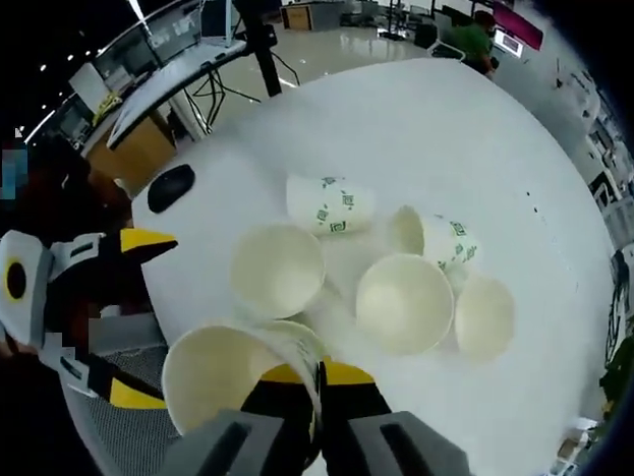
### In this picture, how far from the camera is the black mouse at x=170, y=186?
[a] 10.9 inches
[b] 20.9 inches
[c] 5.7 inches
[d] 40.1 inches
a

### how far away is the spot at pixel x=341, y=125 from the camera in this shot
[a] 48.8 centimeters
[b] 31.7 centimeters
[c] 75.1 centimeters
b

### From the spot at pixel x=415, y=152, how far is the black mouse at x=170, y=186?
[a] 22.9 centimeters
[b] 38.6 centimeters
b

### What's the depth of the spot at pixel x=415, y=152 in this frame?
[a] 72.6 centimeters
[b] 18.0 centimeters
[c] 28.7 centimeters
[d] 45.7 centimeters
c

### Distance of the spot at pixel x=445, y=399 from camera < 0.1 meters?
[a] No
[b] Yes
a

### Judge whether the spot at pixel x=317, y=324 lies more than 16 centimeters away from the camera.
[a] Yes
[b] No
a

